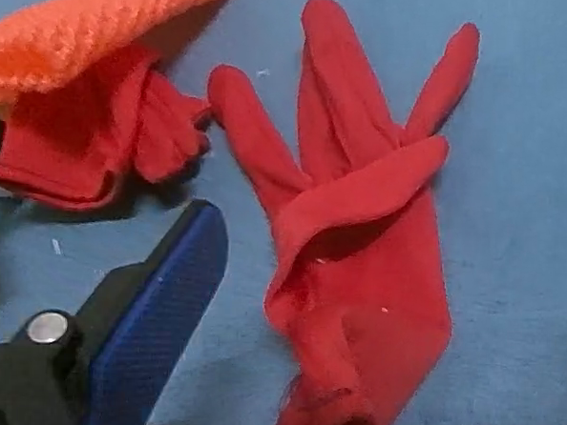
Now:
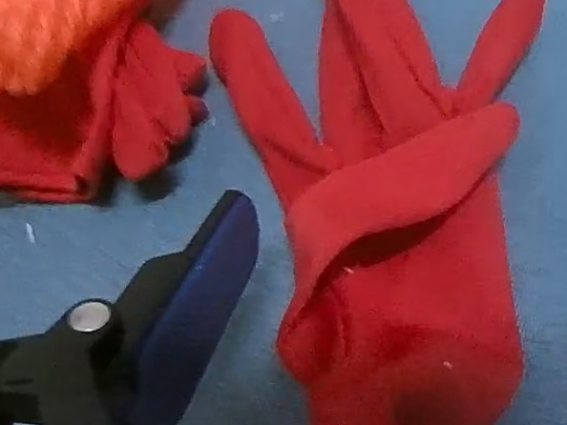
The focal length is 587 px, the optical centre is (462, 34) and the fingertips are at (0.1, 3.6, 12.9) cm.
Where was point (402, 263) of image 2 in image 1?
[360, 255]
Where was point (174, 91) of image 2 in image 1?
[186, 122]
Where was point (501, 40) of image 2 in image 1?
[439, 89]
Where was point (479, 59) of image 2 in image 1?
[422, 104]
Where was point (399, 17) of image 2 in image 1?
[360, 72]
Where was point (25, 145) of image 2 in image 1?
[58, 164]
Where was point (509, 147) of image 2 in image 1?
[440, 169]
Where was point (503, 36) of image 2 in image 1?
[441, 86]
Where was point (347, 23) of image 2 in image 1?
[320, 77]
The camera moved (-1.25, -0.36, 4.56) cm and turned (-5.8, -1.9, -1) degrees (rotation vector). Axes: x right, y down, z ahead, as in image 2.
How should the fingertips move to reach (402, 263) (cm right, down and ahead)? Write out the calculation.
In image 1: (360, 255)
Lens distortion: significant, but it mostly cancels in the depth
With the camera's turn undone = (360, 255) rotated by (5.8, 1.9, 1) degrees = (380, 187)
Parallax in y = 187 − 263 = -76 px
Pixels from centre = 187 − 34 = 153 px
Depth = (focal length × move down − pixels from centre × move ahead) / parallax = (587 × (-0.36) − 153 × 4.56) / (-76) = (-211.32 − 697.68) / (-76) = -909 / (-76) = 12.0 cm
Right of the camera ≈ -1.3 cm
Down from the camera ≈ 5.0 cm
Offset = (right, down, depth) − fingertips = (-1.3, 5.0, 12.0) − (0.1, 3.6, 12.9) = (-1.4, 1.4, -0.9) cm
Between the fingers? maybe
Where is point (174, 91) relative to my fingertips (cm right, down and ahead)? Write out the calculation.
In image 1: (186, 122)
Lens distortion: too large to triangulate
Depth ≈ 15.6 cm
Right of the camera ≈ -8.4 cm
Down from the camera ≈ 1.7 cm
Offset = (right, down, depth) − fingertips = (-8.4, 1.7, 15.6) − (0.1, 3.6, 12.9) = (-8.5, -1.9, 2.7) cm
Between the fingers? no
